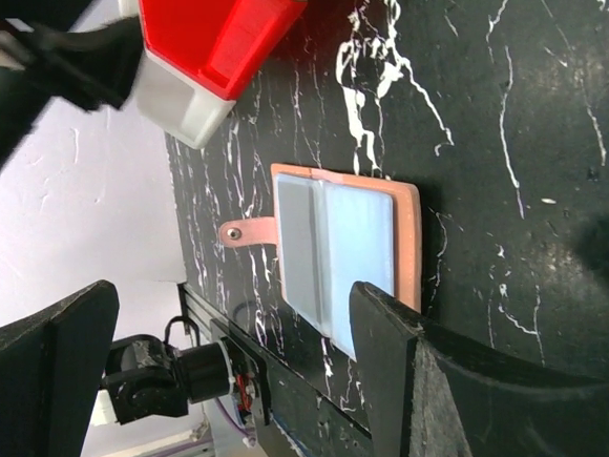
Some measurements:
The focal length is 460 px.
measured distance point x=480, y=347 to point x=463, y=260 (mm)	92
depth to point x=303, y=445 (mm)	377
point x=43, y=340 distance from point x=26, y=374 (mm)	9
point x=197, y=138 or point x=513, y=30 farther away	point x=197, y=138
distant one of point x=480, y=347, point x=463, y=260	point x=463, y=260
